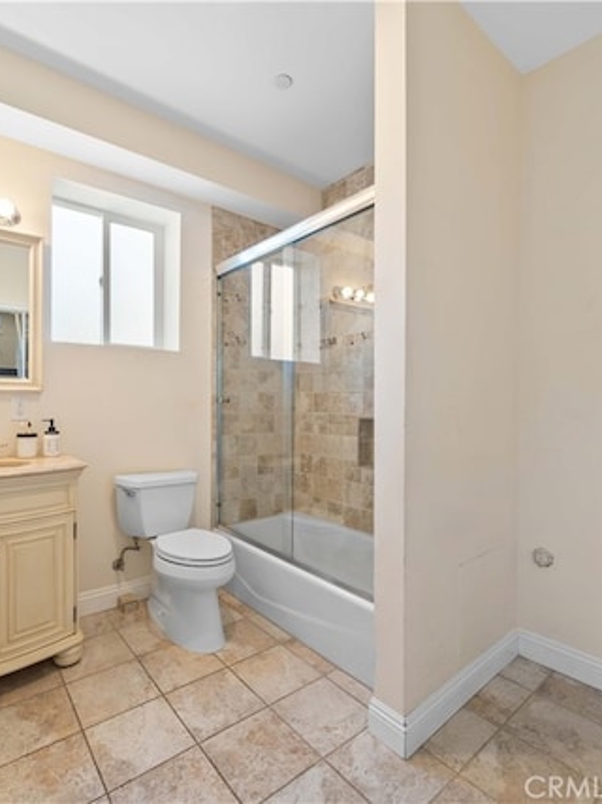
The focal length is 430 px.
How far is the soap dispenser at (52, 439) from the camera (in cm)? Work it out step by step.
Edges: (51, 418), (51, 456)
Actual span ≈ 18.5 cm
Span in pixels = 456 - 418 = 38 px
Depth = focal length · actual span / span in pixels = 430 · 18.5 / 38 = 209.3 cm
